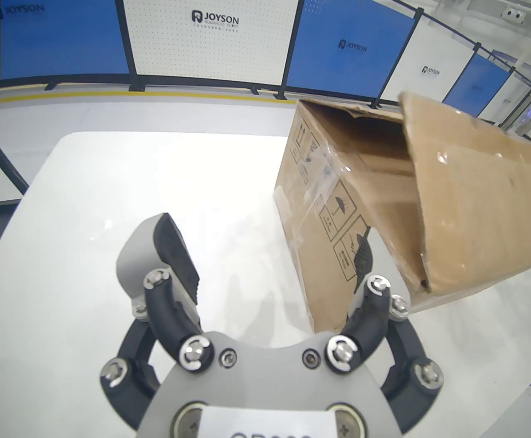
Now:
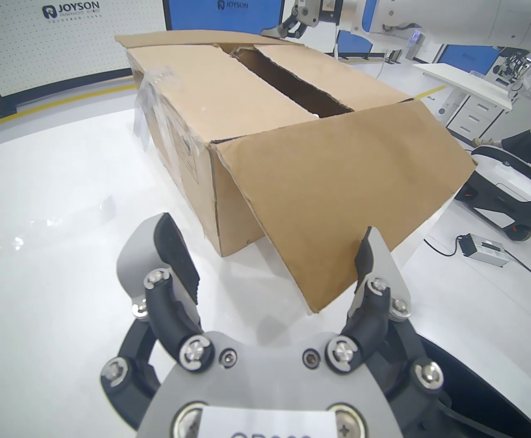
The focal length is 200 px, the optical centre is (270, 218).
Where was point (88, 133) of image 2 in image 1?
[215, 150]
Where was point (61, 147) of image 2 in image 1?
[191, 156]
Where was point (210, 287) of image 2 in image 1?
hidden
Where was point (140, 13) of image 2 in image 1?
[270, 37]
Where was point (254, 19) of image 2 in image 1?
[369, 61]
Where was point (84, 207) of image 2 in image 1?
[198, 227]
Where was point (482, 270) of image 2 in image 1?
out of view
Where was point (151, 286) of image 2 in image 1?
on the gripper
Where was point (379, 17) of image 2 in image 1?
out of view
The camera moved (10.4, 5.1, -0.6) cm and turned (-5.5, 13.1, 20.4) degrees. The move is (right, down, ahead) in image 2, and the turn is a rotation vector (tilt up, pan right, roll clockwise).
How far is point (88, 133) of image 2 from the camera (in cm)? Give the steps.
In image 1: (215, 150)
Lens distortion: too large to triangulate
Depth by eye ≈ 36.3 cm
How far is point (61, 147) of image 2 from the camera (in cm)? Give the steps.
In image 1: (191, 156)
Lens distortion: too large to triangulate
Depth by eye ≈ 33.2 cm
